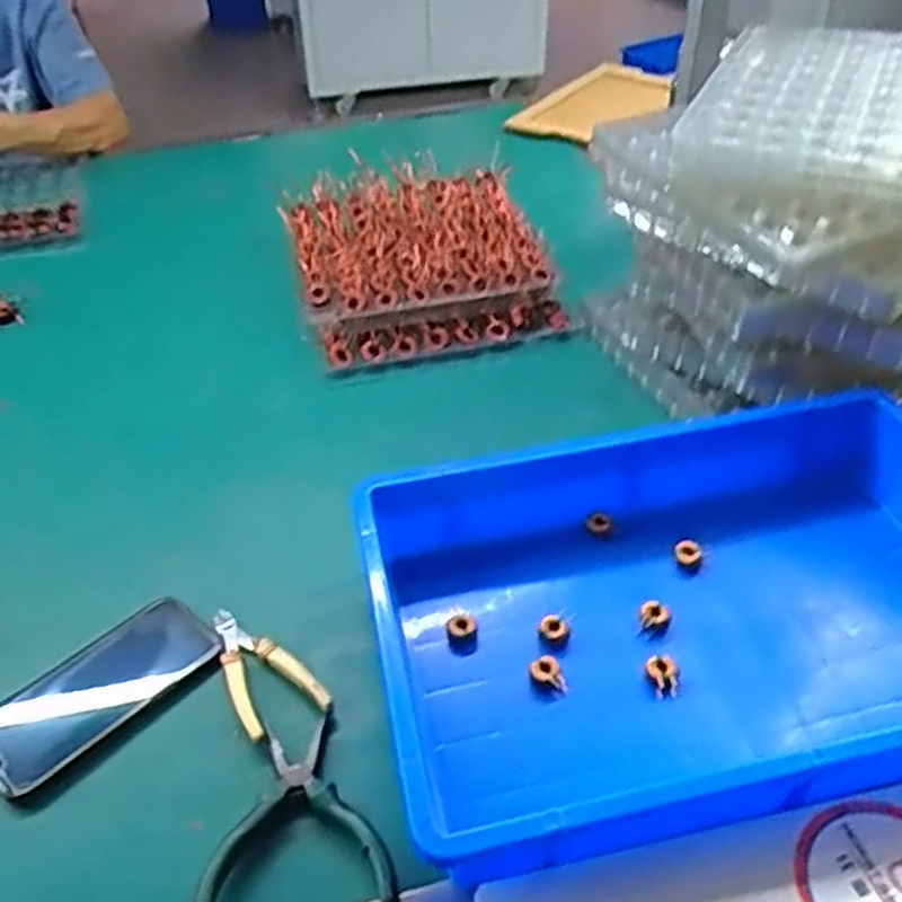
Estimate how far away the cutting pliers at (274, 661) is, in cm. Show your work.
Edges: (214, 617), (265, 735)
Real size across the view ≈ 9.2 cm
Size in pixels = √((265 − 214)² + (735 − 617)²) = 129 px
Focal length ≈ 860 px
Distance from the camera = focal length × real size ÷ size in pixels = 860 × 9.2 ÷ 129 = 61.3 cm
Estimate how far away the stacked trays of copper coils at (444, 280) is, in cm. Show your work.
Edges: (300, 290), (543, 241)
Real size across the view ≈ 29.1 cm
Size in pixels = √((543 − 300)² + (290 − 241)²) = 248 px
Distance from the camera = focal length × real size ÷ size in pixels = 860 × 29.1 ÷ 248 = 100.9 cm
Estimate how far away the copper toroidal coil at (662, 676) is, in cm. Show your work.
Edges: (662, 654), (662, 697)
Real size across the view ≈ 3.0 cm
Size in pixels = 697 − 654 = 43 px
Distance from the camera = focal length × real size ÷ size in pixels = 860 × 3.0 ÷ 43 = 60.0 cm
